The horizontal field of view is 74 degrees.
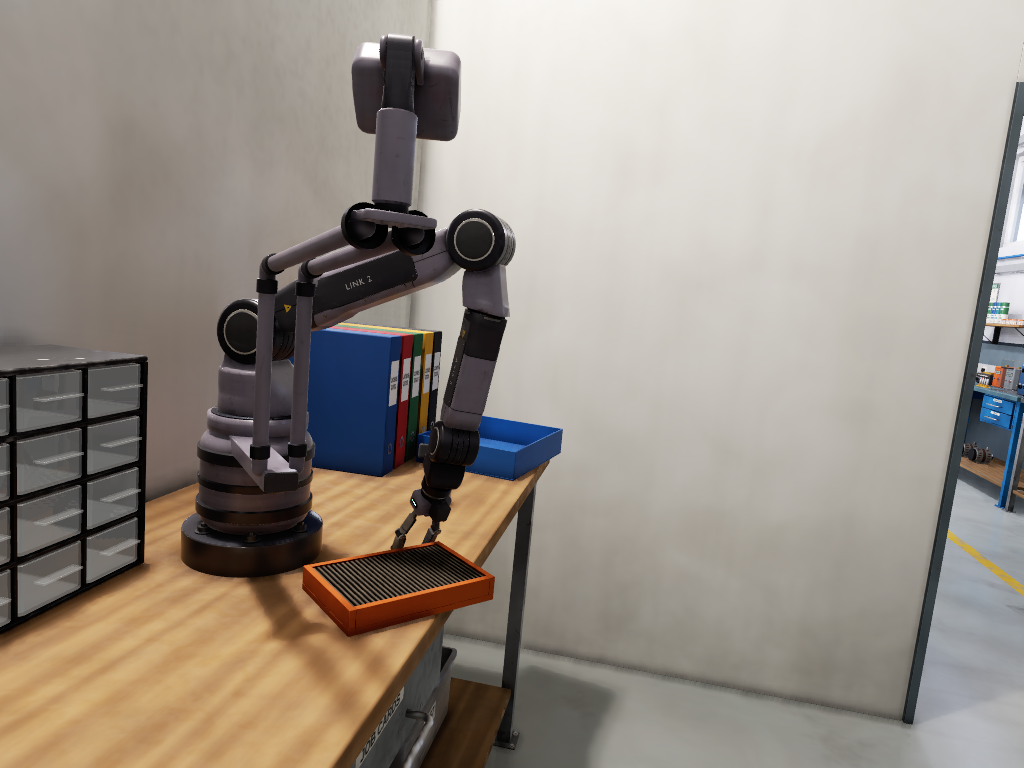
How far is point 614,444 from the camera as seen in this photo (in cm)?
237.4

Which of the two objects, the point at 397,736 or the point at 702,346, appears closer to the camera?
the point at 397,736

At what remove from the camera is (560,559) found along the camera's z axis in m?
2.46

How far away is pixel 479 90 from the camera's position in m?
2.33

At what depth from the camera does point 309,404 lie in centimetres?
151.2

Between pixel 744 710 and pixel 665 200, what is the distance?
1.73m

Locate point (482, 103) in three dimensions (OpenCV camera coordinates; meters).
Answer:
(-0.102, -0.973, 2.335)

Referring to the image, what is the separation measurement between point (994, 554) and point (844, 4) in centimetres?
359.0

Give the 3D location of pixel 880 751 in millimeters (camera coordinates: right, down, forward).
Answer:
(1154, 1151, 2109)

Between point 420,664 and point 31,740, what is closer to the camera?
point 31,740

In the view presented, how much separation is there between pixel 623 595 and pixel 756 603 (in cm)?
45.6

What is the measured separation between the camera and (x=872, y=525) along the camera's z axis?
7.322 ft

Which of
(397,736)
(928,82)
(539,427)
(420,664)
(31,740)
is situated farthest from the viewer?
(928,82)

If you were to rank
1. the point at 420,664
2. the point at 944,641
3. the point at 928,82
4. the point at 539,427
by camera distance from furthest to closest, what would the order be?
the point at 944,641 > the point at 928,82 > the point at 539,427 > the point at 420,664

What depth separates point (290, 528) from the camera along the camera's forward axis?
1.03 meters

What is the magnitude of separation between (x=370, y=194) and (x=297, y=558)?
1.33 meters

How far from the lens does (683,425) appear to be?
91.30 inches

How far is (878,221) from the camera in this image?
2.13 metres

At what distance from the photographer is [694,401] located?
2303 millimetres

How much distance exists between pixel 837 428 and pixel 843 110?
39.81 inches

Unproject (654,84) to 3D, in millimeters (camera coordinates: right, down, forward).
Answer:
(469, -986, 2216)

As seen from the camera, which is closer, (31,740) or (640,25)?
(31,740)

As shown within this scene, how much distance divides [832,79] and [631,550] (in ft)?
5.51
